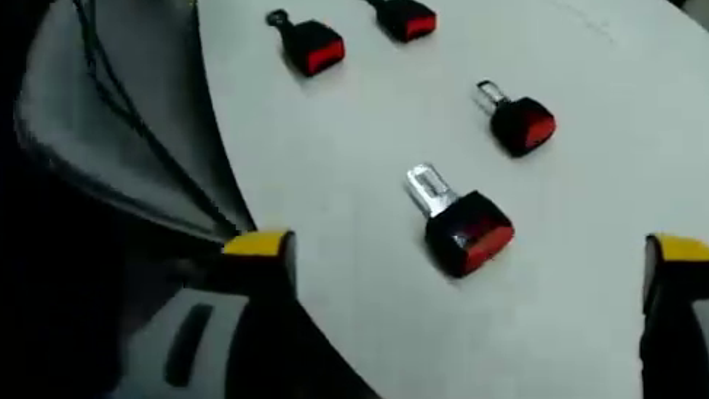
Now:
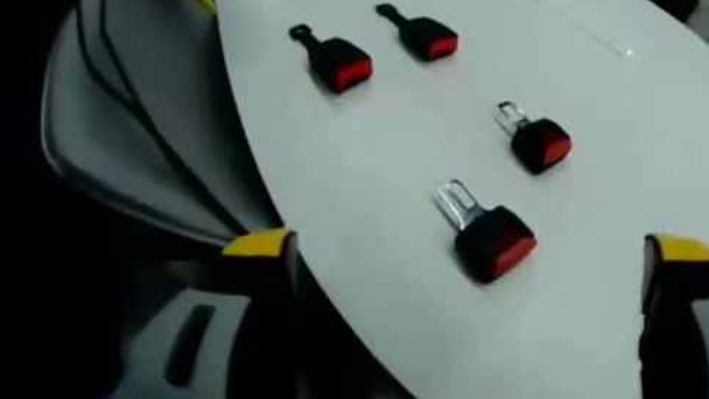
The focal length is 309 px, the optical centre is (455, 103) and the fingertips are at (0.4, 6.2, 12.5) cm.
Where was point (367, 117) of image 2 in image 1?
[340, 100]
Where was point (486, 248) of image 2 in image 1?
[458, 238]
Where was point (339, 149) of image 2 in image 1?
[311, 134]
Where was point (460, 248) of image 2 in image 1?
[430, 238]
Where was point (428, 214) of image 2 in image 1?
[398, 201]
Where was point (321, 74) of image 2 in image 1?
[293, 58]
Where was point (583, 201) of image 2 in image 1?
[566, 185]
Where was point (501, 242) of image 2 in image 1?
[475, 231]
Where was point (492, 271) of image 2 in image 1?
[465, 264]
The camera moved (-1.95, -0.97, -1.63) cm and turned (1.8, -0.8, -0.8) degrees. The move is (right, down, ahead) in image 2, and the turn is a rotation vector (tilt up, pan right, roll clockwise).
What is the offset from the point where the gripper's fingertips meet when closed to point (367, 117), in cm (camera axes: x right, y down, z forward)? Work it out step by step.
Match in image 1: (340, 100)
Lens distortion: too large to triangulate
Estimated depth ≈ 30.1 cm
Right of the camera ≈ -8.9 cm
Down from the camera ≈ 1.4 cm
Offset = (right, down, depth) − fingertips = (-8.9, 1.4, 30.1) − (0.4, 6.2, 12.5) = (-9.3, -4.8, 17.6) cm
Is that point where the fingertips would close? no
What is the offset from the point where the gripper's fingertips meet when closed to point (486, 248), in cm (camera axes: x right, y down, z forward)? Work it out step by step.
Match in image 1: (458, 238)
Lens distortion: too large to triangulate
Estimated depth ≈ 20.3 cm
Right of the camera ≈ 2.2 cm
Down from the camera ≈ 10.4 cm
Offset = (right, down, depth) − fingertips = (2.2, 10.4, 20.3) − (0.4, 6.2, 12.5) = (1.8, 4.2, 7.8) cm
Is that point where the fingertips would close? no
